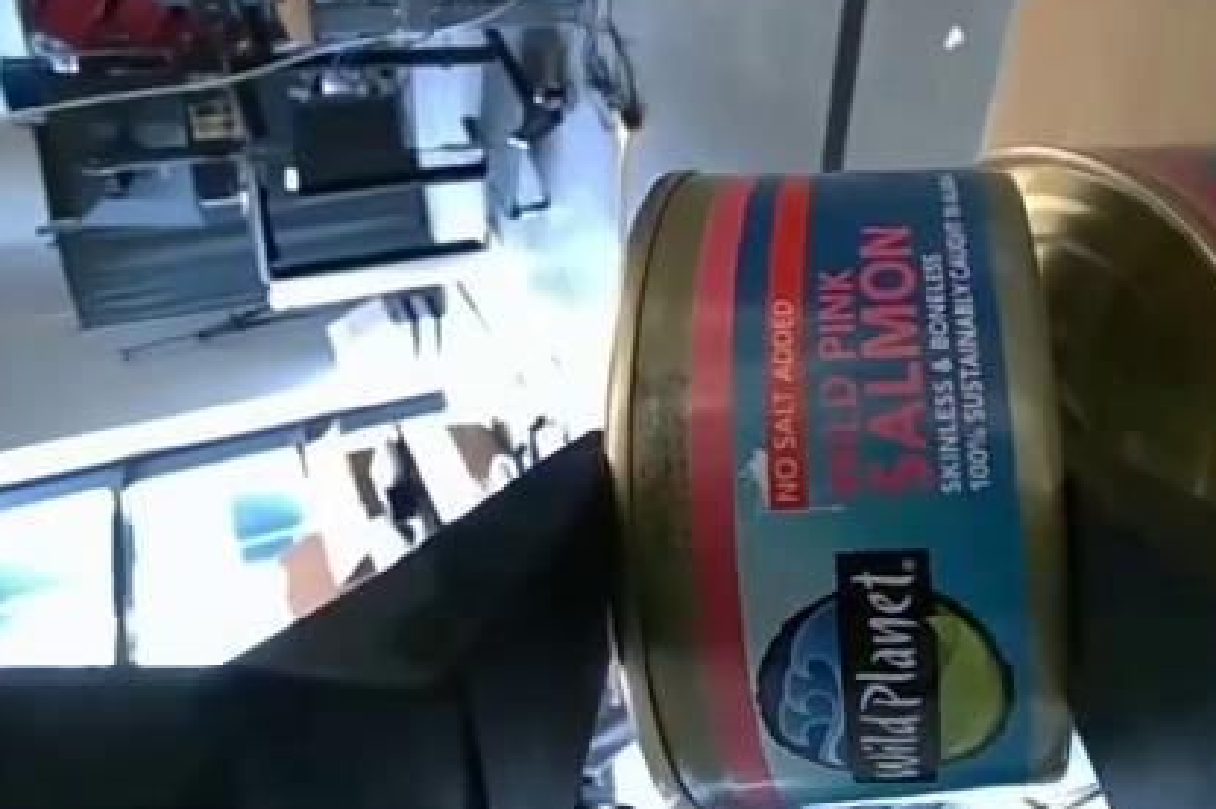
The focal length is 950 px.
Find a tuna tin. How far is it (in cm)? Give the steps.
Location: (839, 599)
Edge pixels: (619, 498), (1055, 477)
Apparent size = √((1055 - 619)² + (498 - 477)²) = 437 px
Actual size ≈ 4.2 cm
Depth = focal length · actual size / apparent size = 950 · 4.2 / 437 = 9.1 cm
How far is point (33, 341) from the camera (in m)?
4.534
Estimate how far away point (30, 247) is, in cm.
478.7
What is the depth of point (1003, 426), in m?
0.090
